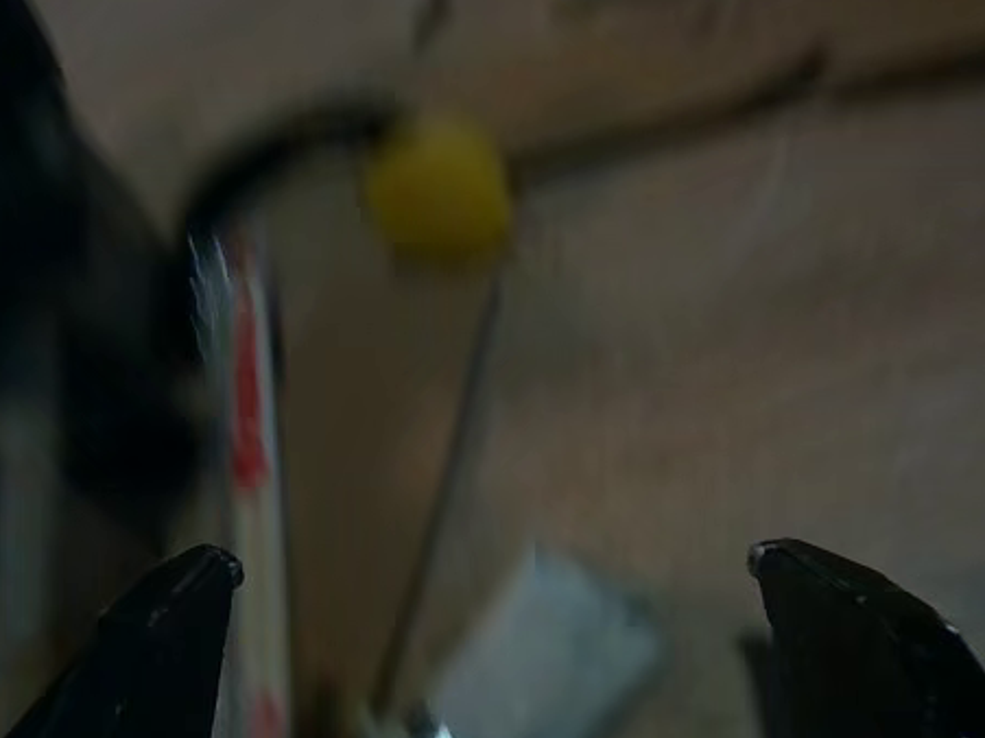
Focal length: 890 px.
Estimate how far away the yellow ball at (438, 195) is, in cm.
18.3
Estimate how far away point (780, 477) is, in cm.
14.7
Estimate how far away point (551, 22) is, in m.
0.22
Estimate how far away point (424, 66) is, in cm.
22.7
